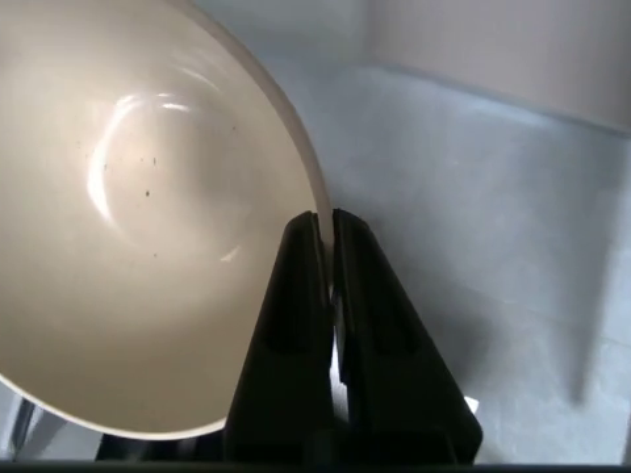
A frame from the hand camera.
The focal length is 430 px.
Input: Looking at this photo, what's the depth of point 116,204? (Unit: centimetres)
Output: 19.5
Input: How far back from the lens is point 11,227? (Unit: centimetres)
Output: 18.0
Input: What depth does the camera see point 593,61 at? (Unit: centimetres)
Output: 49.0
